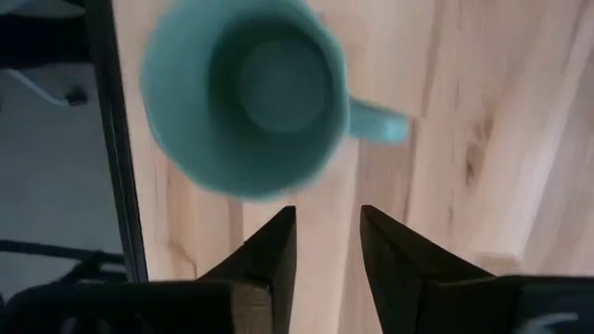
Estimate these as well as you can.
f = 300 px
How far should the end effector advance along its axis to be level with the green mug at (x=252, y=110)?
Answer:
Roughly 12.2 cm.
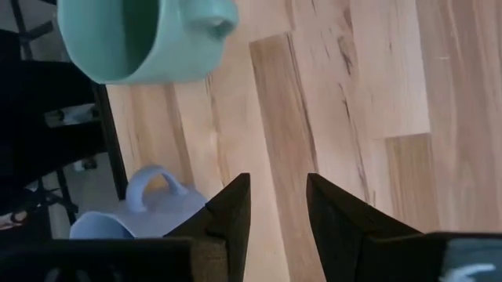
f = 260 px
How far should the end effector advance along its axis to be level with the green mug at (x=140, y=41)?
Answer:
Roughly 14.9 cm.
